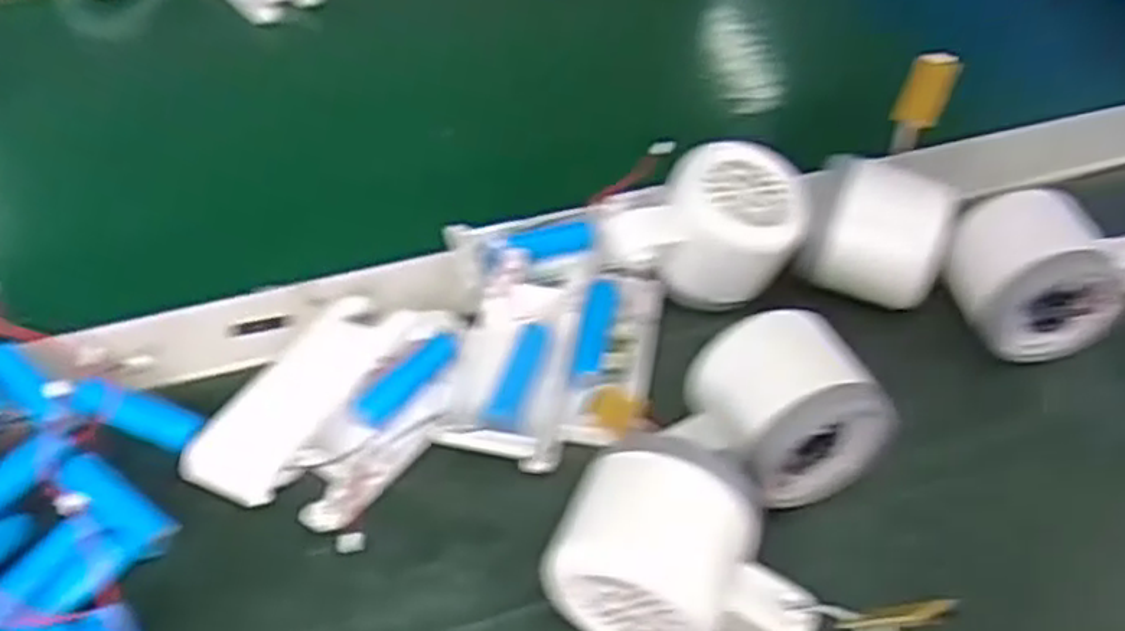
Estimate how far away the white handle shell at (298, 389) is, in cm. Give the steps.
Edges: (370, 298), (213, 492)
True size: about 10.0 cm
Size in the image = sqrt((370 - 213)^2 + (492 - 298)^2) = 250 px
Focal length: about 1010 px
Depth = focal length * true size / size in the image = 1010 * 10.0 / 250 = 40.4 cm
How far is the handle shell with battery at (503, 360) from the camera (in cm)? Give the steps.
Edges: (582, 270), (521, 470)
True size: about 8.7 cm
Size in the image = sqrt((582 - 521)^2 + (470 - 270)^2) = 209 px
Depth = focal length * true size / size in the image = 1010 * 8.7 / 209 = 42.0 cm
